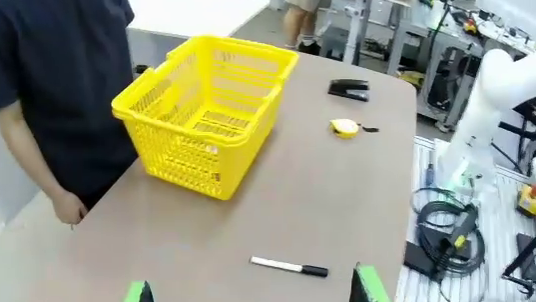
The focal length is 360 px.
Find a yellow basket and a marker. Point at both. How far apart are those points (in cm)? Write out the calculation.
Yellow basket: pixel (207, 108), depth ≈ 91.3 cm
Marker: pixel (289, 267), depth ≈ 60.6 cm
Offset across the image ≈ 36.4 cm
Depth offset = 91.3 - 60.6 = 30.7 cm
Straight-line distance = √(offset across the image² + depth offset²) = √(36.4² + 30.7²) = 47.6 cm
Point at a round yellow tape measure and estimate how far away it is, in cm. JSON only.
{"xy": [344, 127], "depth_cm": 85.9}
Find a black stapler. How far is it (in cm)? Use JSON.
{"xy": [348, 87], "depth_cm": 96.6}
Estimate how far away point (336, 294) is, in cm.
57.0
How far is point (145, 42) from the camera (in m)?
2.541
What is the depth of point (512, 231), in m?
0.819
